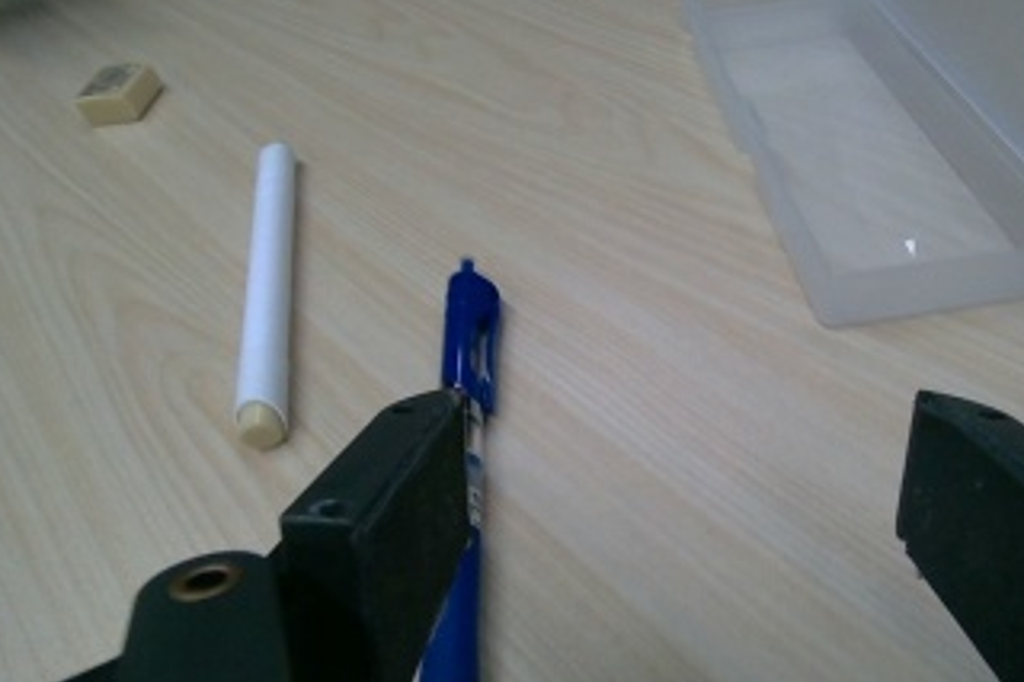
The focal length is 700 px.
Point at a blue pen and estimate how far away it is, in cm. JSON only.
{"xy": [475, 296], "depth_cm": 20.2}
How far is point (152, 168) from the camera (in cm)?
28.5
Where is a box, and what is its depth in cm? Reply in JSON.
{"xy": [964, 126], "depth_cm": 23.9}
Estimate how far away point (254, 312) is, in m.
0.21
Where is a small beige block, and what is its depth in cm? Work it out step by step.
Position in the image: (116, 97)
Endpoints: (90, 122), (146, 65)
Apparent size = √((146 − 90)² + (122 − 65)²) = 80 px
Actual size ≈ 3.6 cm
Depth = focal length × actual size ÷ apparent size = 700 × 3.6 ÷ 80 = 31.5 cm
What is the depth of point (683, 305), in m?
0.21
